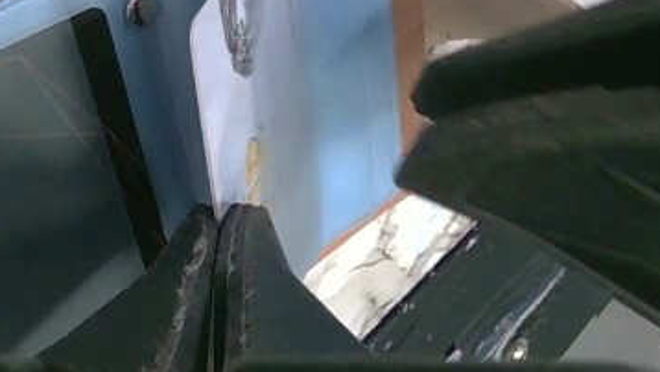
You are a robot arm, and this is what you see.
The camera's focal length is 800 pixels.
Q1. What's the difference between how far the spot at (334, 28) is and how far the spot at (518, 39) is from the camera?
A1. 2.6 cm.

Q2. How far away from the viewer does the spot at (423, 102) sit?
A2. 16.9 cm.

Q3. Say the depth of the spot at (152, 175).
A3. 15.4 cm.

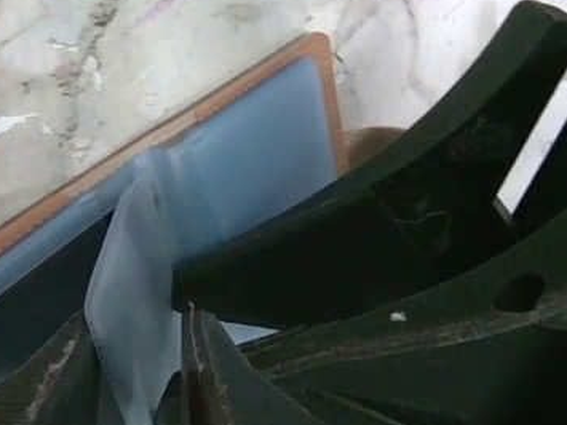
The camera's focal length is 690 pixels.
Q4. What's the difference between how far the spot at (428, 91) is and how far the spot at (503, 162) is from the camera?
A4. 10.0 cm.

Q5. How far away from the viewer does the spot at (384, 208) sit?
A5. 18.7 cm.

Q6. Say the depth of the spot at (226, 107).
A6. 19.6 cm.

